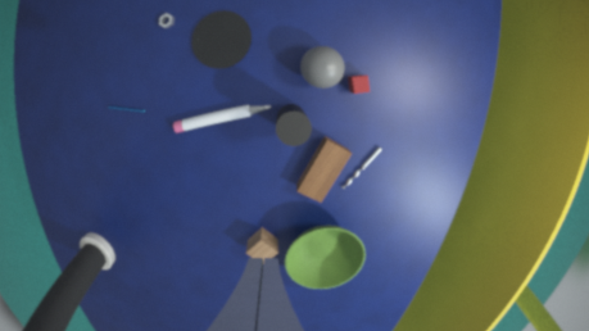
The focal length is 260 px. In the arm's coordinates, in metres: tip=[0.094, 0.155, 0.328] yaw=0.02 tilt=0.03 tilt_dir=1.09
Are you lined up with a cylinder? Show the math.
Cylinder: at (293, 125)
Where the gripper would land: (274, 136)
Offset right in the picture ≈ 0.023 m
Offset up in the picture ≈ 0.034 m
Picture right, in the arm's axes = (cos(yaw), sin(yaw)) = (cos(0.02), sin(0.02)) = (1.000, 0.020)
Picture up, in the arm's axes = (-sin(yaw), cos(yaw)) = (-0.020, 1.000)
Move = offset right · picture right + offset up · picture up = 0.023 · (1.000, 0.020) + 0.034 · (-0.020, 1.000) = (0.022, 0.034) m
Target = tip + move = (0.094, 0.155) + (0.022, 0.034) = (0.116, 0.189) m
Distance to move = √(0.022² + 0.034²) = 0.040 m
Lined up (within 0.02 m)? 0.040 ≥ 0.02, so no
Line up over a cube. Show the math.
Cube: at (358, 84)
Where the gripper would land: (274, 136)
Offset right in the picture ≈ 0.113 m
Offset up in the picture ≈ 0.084 m
Picture right, in the arm's axes = (cos(yaw), sin(yaw)) = (cos(0.02), sin(0.02)) = (1.000, 0.020)
Picture up, in the arm's axes = (-sin(yaw), cos(yaw)) = (-0.020, 1.000)
Move = offset right · picture right + offset up · picture up = 0.113 · (1.000, 0.020) + 0.084 · (-0.020, 1.000) = (0.111, 0.086) m
Target = tip + move = (0.094, 0.155) + (0.111, 0.086) = (0.205, 0.241) m
Distance to move = √(0.111² + 0.086²) = 0.140 m
Already lined up (within 0.02 m)? 0.140 ≥ 0.02, so no
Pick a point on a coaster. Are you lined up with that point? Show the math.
Coaster: at (221, 40)
Where the gripper would land: (274, 136)
Offset right in the picture ≈ -0.075 m
Offset up in the picture ≈ 0.144 m
Picture right, in the arm's axes = (cos(yaw), sin(yaw)) = (cos(0.02), sin(0.02)) = (1.000, 0.020)
Picture up, in the arm's axes = (-sin(yaw), cos(yaw)) = (-0.020, 1.000)
Move = offset right · picture right + offset up · picture up = -0.075 · (1.000, 0.020) + 0.144 · (-0.020, 1.000) = (-0.078, 0.142) m
Target = tip + move = (0.094, 0.155) + (-0.078, 0.142) = (0.016, 0.297) m
Distance to move = √((-0.078)² + 0.142²) = 0.162 m
Lined up (within 0.02 m)? 0.162 ≥ 0.02, so no
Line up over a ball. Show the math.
Ball: at (322, 67)
Where the gripper would land: (274, 136)
Offset right in the picture ≈ 0.057 m
Offset up in the picture ≈ 0.102 m
Picture right, in the arm's axes = (cos(yaw), sin(yaw)) = (cos(0.02), sin(0.02)) = (1.000, 0.020)
Picture up, in the arm's axes = (-sin(yaw), cos(yaw)) = (-0.020, 1.000)
Move = offset right · picture right + offset up · picture up = 0.057 · (1.000, 0.020) + 0.102 · (-0.020, 1.000) = (0.055, 0.103) m
Target = tip + move = (0.094, 0.155) + (0.055, 0.103) = (0.149, 0.258) m
Distance to move = √(0.055² + 0.103²) = 0.117 m
Already lined up (within 0.02 m)? 0.117 ≥ 0.02, so no
